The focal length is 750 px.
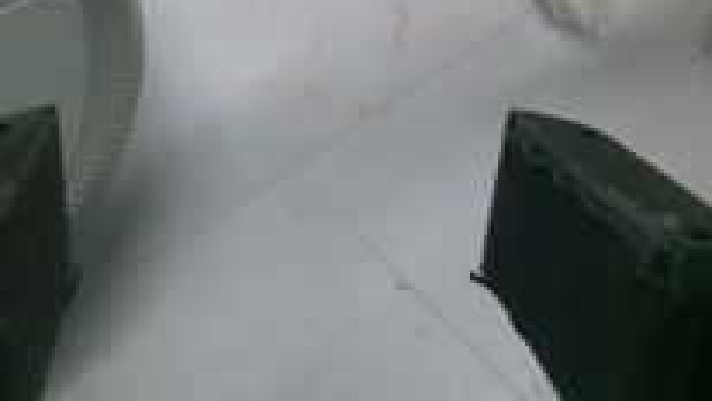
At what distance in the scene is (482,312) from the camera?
0.176 metres

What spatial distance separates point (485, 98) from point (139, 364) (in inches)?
4.61

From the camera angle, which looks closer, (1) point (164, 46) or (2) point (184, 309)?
(2) point (184, 309)

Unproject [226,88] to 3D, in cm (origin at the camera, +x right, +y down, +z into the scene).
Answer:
(-3.6, -3.1, 20.7)

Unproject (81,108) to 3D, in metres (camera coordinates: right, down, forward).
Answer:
(-0.074, -0.025, 0.194)

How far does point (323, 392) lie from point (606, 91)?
118 millimetres

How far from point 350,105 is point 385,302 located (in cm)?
6.0

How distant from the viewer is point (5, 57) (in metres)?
0.203

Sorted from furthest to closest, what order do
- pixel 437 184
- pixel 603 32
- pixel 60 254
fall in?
pixel 603 32
pixel 437 184
pixel 60 254

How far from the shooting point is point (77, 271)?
164 mm

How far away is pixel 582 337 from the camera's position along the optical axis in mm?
93

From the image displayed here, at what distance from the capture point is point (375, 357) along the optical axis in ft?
0.547

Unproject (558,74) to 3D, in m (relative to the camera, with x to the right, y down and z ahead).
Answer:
(0.055, -0.035, 0.221)

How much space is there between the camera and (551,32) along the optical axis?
231mm

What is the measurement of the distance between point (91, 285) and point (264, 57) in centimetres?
8.4

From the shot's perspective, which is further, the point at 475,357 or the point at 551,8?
the point at 551,8

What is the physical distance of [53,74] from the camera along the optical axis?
20.1cm

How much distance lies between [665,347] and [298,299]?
10.1 cm

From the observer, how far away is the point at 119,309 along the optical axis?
166 millimetres

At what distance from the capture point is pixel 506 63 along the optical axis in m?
0.222

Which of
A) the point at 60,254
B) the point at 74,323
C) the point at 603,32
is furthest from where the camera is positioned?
the point at 603,32

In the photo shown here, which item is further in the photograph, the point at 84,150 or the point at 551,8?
the point at 551,8
